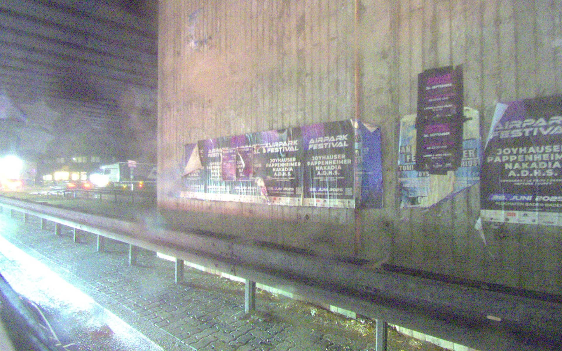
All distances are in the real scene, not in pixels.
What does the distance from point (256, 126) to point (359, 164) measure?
4.57 ft

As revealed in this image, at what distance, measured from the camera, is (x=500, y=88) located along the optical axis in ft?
6.83

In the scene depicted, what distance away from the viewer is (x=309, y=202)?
121 inches

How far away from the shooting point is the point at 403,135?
251 centimetres

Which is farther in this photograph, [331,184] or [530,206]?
[331,184]

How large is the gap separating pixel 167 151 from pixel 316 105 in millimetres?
2863

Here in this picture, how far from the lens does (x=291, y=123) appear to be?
3265 mm

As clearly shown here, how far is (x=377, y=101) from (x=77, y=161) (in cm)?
6863

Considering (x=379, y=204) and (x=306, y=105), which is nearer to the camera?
(x=379, y=204)

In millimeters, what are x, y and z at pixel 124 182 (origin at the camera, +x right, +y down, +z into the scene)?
(-24147, 1295, 46386)

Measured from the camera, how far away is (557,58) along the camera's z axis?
190cm

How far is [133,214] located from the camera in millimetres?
11694

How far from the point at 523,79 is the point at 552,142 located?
1.48 ft

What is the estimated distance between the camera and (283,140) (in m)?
3.29

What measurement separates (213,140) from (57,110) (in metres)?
15.5

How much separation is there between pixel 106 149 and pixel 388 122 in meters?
63.3

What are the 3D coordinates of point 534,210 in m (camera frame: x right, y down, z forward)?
(1.72, 0.24, 1.95)

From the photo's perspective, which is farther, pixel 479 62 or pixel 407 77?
pixel 407 77

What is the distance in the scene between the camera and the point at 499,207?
206 cm

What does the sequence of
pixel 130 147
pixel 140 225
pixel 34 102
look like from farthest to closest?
1. pixel 130 147
2. pixel 34 102
3. pixel 140 225

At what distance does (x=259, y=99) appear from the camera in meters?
3.56

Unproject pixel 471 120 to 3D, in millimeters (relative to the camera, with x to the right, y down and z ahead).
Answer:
(1439, -387, 2154)

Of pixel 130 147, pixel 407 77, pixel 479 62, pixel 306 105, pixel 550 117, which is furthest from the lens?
pixel 130 147
